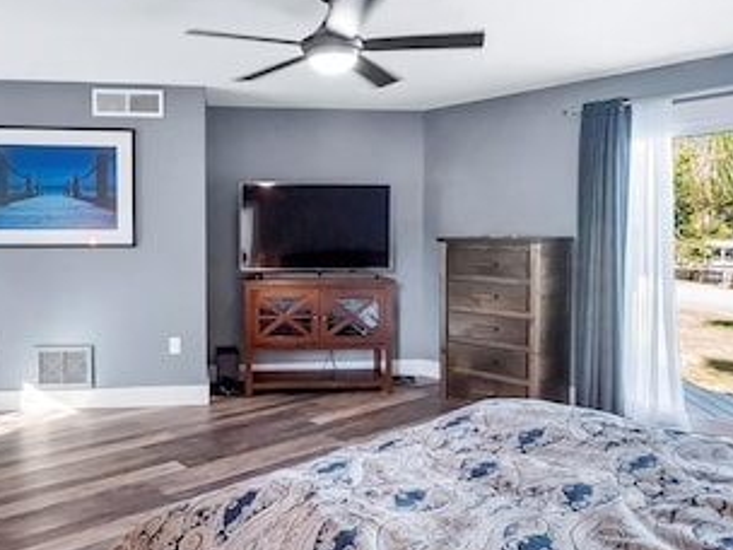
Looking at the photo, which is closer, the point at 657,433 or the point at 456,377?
the point at 657,433

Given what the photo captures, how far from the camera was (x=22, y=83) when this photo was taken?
4.78m

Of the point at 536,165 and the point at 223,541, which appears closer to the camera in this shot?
the point at 223,541

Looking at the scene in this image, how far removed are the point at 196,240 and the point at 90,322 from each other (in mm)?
942

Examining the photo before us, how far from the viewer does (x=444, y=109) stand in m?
6.08

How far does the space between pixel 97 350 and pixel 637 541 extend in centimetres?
414

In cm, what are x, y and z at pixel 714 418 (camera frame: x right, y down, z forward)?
(213, 89, 472)

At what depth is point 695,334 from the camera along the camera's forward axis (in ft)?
15.9

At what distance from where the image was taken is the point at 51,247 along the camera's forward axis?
192 inches

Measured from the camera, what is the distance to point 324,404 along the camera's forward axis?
17.2ft

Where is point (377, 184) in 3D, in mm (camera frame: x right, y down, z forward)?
(70, -734, 6044)

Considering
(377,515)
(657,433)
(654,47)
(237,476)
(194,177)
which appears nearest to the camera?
(377,515)

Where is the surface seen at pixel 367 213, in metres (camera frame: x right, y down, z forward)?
(-0.01, -0.48, 5.82)

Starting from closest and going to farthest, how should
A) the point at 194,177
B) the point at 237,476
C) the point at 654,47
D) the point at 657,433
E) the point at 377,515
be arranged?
the point at 377,515 < the point at 657,433 < the point at 237,476 < the point at 654,47 < the point at 194,177

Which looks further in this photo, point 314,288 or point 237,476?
point 314,288

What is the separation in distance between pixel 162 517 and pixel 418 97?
4260 millimetres

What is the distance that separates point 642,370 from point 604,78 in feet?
6.30

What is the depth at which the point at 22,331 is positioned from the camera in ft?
15.9

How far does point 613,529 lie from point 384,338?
391cm

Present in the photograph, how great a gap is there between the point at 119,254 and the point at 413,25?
8.52 feet

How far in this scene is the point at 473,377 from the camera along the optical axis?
534 centimetres

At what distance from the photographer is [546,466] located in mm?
2154

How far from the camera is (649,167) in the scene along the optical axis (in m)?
4.73
